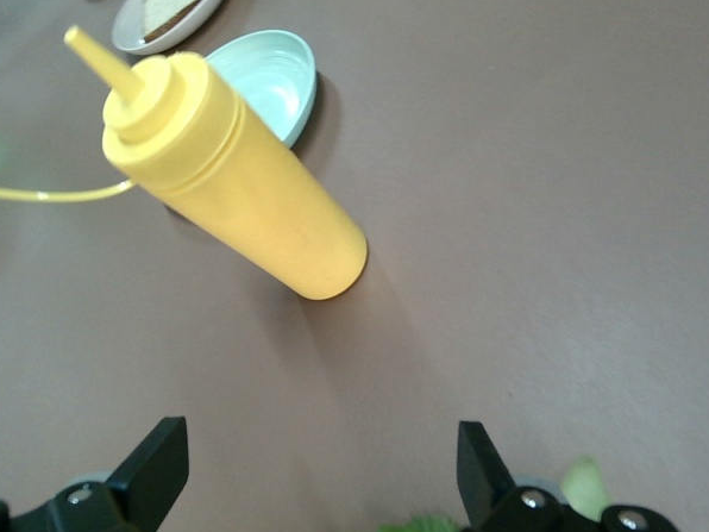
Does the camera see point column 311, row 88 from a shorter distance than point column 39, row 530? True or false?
false
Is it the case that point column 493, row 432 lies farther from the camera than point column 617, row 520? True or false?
true
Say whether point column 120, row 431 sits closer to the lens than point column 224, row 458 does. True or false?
false
